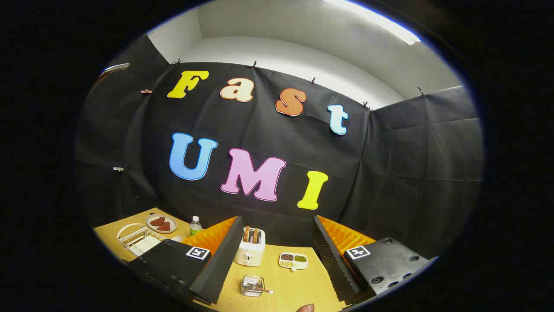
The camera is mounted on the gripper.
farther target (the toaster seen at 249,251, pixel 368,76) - pixel 368,76
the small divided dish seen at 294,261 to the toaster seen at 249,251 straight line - 10.9 inches
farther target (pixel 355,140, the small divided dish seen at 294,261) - pixel 355,140
